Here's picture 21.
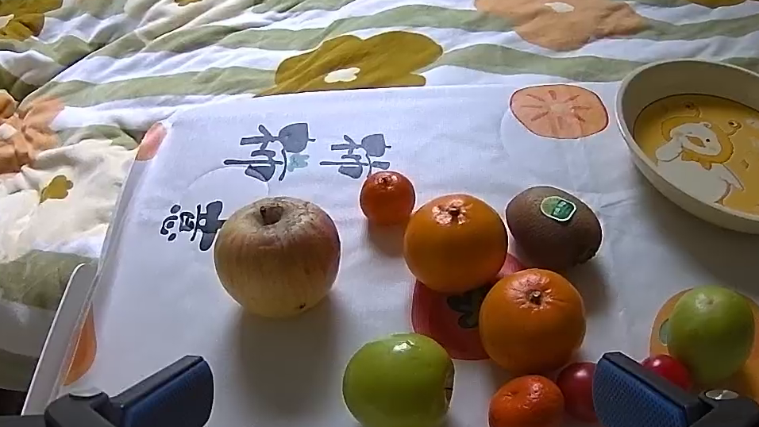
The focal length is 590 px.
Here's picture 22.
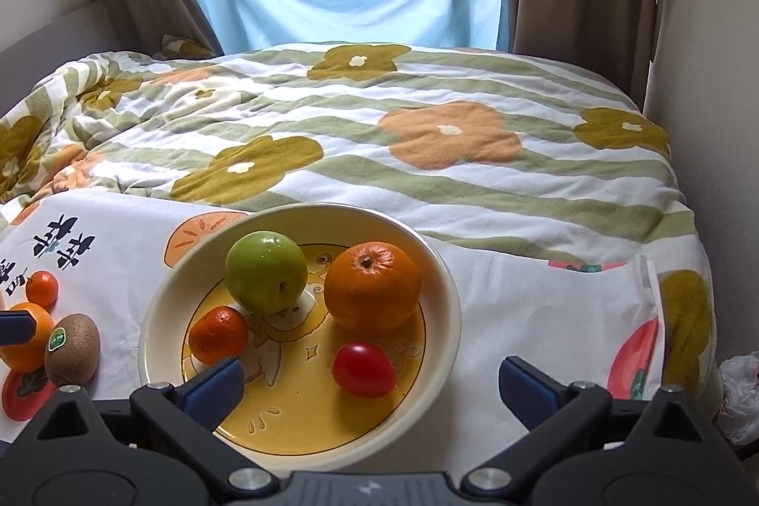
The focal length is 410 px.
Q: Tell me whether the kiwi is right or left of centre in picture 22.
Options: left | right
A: left
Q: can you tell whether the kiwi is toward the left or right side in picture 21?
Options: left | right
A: right
